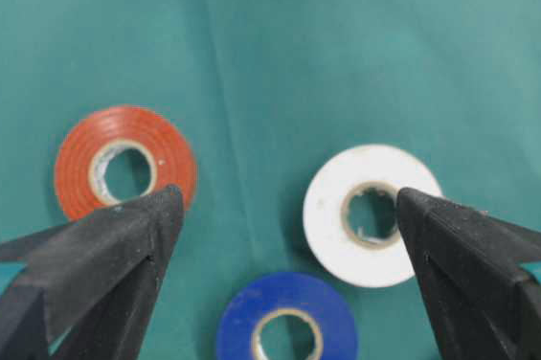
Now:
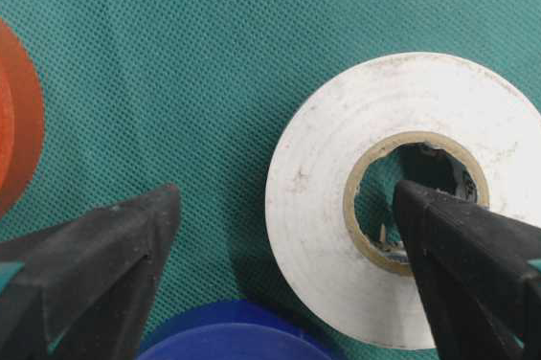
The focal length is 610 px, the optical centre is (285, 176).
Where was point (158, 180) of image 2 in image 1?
[248, 209]
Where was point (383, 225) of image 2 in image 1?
[361, 229]
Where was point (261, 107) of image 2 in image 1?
[299, 172]
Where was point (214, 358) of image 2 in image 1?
[279, 290]
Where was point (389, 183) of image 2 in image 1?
[363, 208]
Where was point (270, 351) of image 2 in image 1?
[306, 287]
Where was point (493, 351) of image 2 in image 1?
on the gripper
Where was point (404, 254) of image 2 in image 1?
[370, 238]
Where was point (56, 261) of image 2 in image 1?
on the gripper
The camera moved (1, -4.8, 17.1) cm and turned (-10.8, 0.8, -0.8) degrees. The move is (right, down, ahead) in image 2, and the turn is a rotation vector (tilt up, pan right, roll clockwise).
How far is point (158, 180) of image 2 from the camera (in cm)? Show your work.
Match in image 1: (248, 209)
Lens distortion: small
With the camera's turn undone = (248, 209) rotated by (10.8, -0.8, 0.8) degrees = (239, 93)
Parallax in y = 93 − 180 = -87 px
Pixels from centre = 93 − 176 = -83 px
Depth = (focal length × move down − pixels from centre × move ahead) ÷ parallax = (610 × (-4.8) − (-83) × 17.1) ÷ (-87) = (-2928 − (-1419.3)) ÷ (-87) = -1508.7 ÷ (-87) = 17.3 cm
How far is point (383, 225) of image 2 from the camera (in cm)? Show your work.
Match in image 1: (361, 229)
Lens distortion: small
With the camera's turn undone = (361, 229) rotated by (10.8, -0.8, 0.8) degrees = (352, 115)
Parallax in y = 115 − 225 = -110 px
Pixels from centre = 115 − 176 = -61 px
Depth = (focal length × move down − pixels from centre × move ahead) ÷ parallax = (610 × (-4.8) − (-61) × 17.1) ÷ (-110) = (-2928 − (-1043.1)) ÷ (-110) = -1884.9 ÷ (-110) = 17.1 cm
